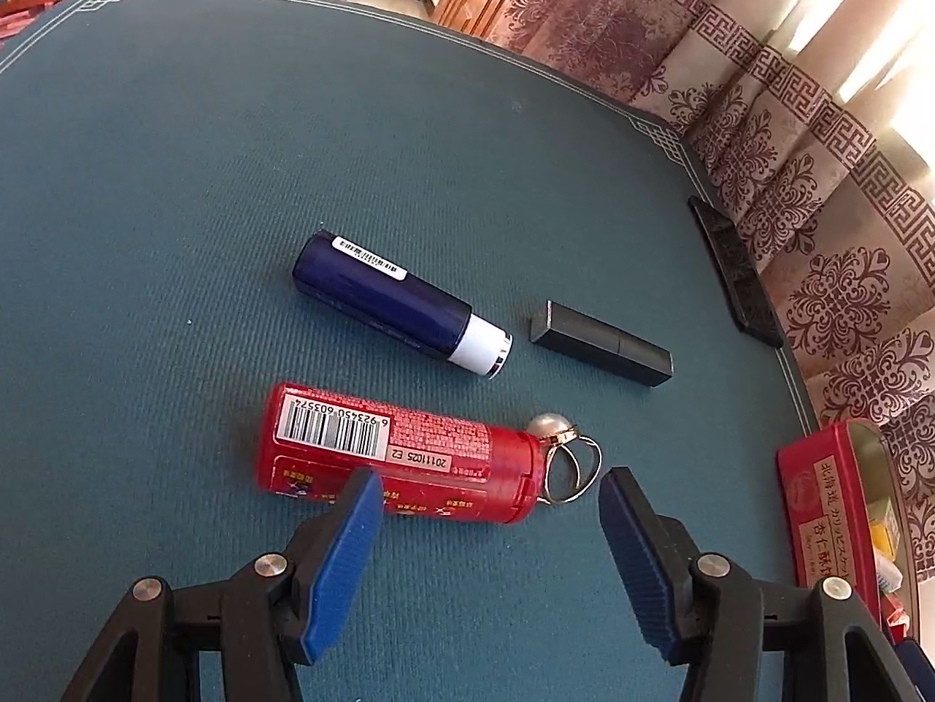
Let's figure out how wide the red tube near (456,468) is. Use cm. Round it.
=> Roughly 3 cm
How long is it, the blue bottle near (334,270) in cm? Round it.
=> Roughly 9 cm
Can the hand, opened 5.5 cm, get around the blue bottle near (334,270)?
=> Yes
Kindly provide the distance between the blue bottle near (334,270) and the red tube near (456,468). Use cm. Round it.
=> Roughly 8 cm
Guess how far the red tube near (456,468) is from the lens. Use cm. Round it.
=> Roughly 13 cm
